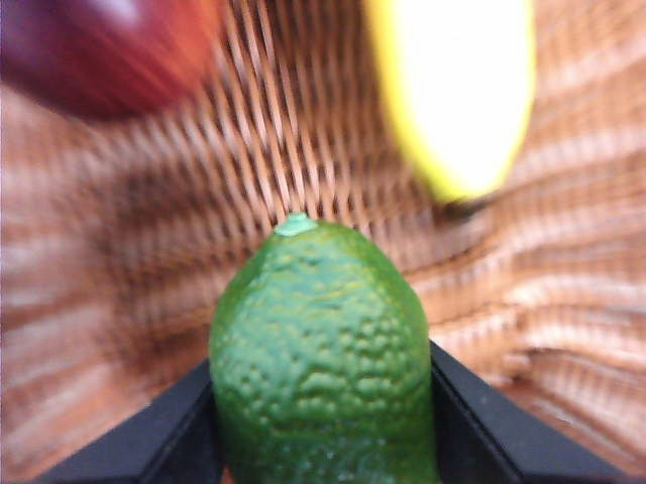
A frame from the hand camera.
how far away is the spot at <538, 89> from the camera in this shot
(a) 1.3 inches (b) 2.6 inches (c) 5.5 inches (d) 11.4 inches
(c)
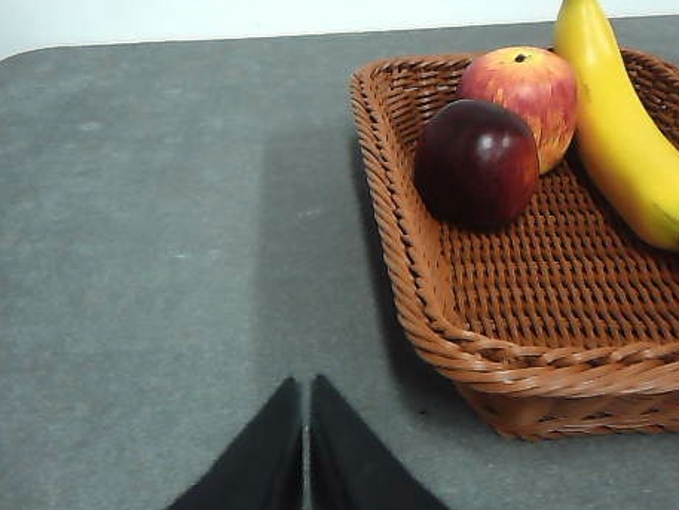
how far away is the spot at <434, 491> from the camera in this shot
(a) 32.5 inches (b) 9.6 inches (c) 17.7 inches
(b)
